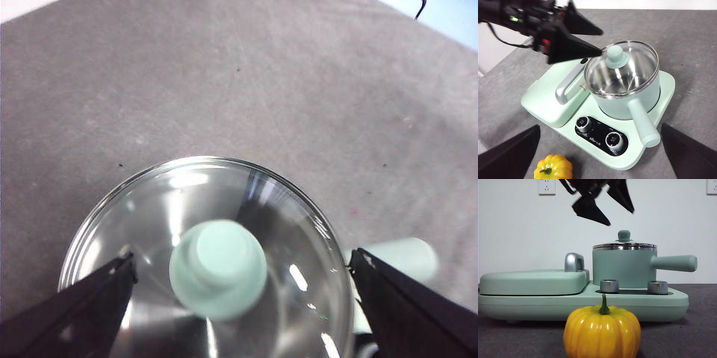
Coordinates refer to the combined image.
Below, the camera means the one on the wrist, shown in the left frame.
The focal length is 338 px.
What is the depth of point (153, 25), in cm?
51.9
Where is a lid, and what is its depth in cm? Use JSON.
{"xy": [205, 257], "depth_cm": 15.4}
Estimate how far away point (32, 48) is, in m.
0.454
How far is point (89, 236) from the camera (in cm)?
18.6
